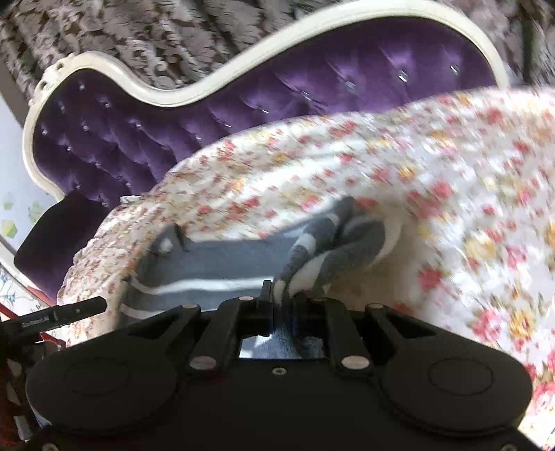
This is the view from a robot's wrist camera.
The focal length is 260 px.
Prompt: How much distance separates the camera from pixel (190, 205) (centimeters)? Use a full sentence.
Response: The z-distance from the camera to pixel (190, 205) is 42.8 cm.

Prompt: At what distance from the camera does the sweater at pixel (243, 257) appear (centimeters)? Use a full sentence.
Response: From the viewpoint of this photo, the sweater at pixel (243, 257) is 27.2 cm away.

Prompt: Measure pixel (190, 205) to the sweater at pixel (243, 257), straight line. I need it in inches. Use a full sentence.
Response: Between pixel (190, 205) and the sweater at pixel (243, 257), the distance is 8.1 in.

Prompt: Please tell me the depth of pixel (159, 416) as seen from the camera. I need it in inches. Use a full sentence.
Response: Seen from the camera, pixel (159, 416) lies at a depth of 1.5 in.

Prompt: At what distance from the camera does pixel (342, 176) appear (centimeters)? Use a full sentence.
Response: In camera coordinates, pixel (342, 176) has a depth of 30.8 cm.

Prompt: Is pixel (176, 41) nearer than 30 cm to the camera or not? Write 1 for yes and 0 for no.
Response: 0

